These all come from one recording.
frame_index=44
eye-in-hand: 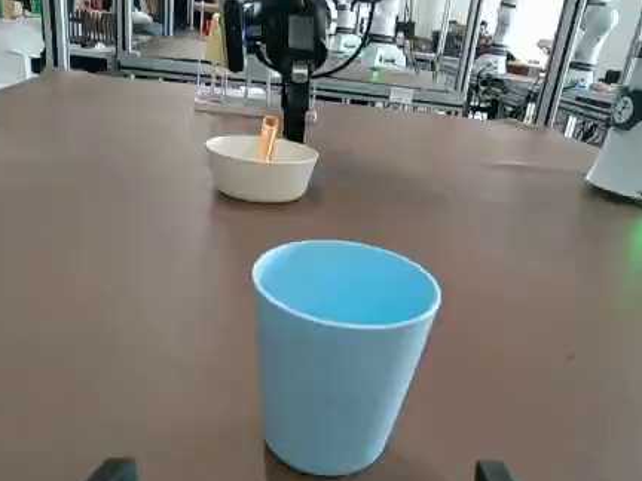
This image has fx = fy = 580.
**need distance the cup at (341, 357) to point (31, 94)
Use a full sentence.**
The 3D distance between the cup at (341, 357) and point (31, 94) comes to 101.9 centimeters.

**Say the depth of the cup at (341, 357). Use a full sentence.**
The cup at (341, 357) lies at roughly 20.4 centimeters from the camera.

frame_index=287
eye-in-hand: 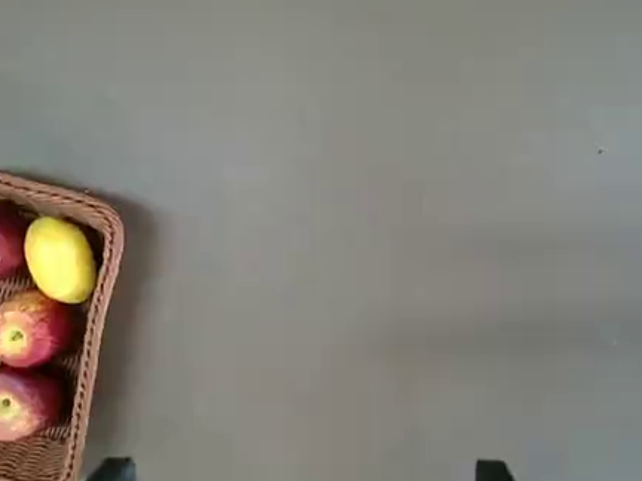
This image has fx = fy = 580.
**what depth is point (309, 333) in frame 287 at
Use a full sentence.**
Point (309, 333) in frame 287 sits 59.2 centimeters from the camera.

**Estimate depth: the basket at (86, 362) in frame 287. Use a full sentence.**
The basket at (86, 362) in frame 287 has a depth from the camera of 55.5 centimeters.

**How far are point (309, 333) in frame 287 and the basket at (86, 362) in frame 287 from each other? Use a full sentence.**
The straight-line distance between point (309, 333) in frame 287 and the basket at (86, 362) in frame 287 is 21.9 centimeters.

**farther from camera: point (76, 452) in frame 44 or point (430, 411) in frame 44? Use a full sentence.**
Between point (76, 452) in frame 44 and point (430, 411) in frame 44, the more distant from the lens is point (430, 411) in frame 44.

